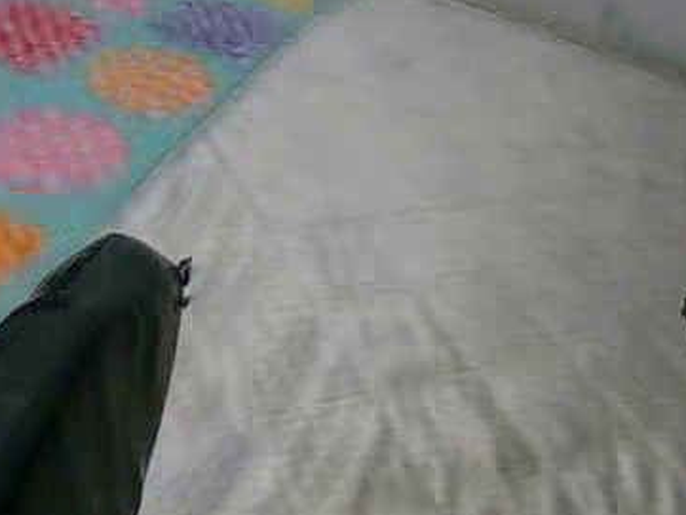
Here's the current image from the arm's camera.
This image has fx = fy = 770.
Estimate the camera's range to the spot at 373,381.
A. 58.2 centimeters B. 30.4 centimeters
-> A
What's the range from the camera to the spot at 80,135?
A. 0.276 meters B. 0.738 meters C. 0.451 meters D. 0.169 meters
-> B
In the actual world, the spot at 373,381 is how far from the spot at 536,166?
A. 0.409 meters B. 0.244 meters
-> A
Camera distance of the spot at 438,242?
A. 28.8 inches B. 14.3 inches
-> A
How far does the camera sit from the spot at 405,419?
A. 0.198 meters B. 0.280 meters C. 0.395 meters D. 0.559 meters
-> D
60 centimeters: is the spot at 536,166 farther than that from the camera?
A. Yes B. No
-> A
